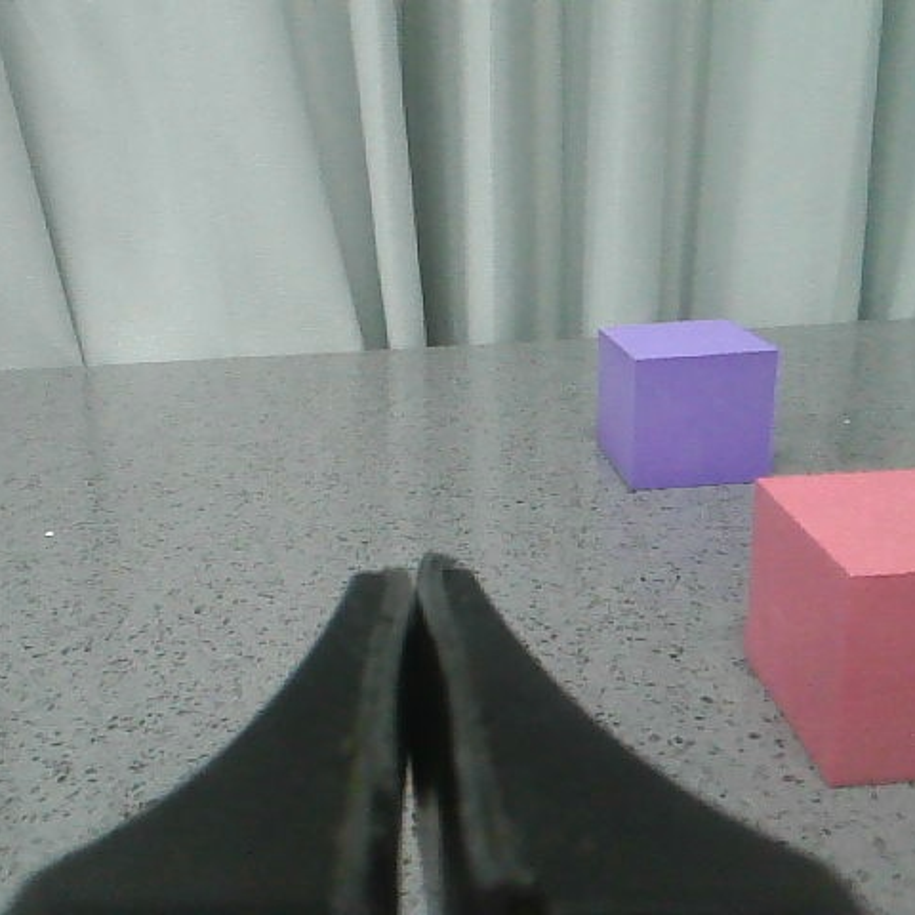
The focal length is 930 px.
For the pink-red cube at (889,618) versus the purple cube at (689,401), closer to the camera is the pink-red cube.
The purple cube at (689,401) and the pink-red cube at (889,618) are 18.5 centimetres apart.
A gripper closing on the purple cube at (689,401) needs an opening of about 8.0 centimetres.
